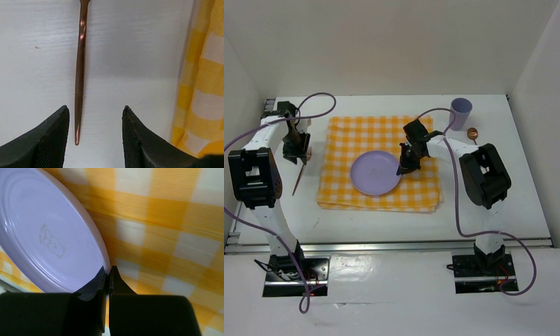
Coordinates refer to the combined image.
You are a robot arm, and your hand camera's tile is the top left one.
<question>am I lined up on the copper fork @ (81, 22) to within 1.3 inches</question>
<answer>yes</answer>
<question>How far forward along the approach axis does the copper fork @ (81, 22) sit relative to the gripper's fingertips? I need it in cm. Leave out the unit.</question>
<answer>5.7</answer>
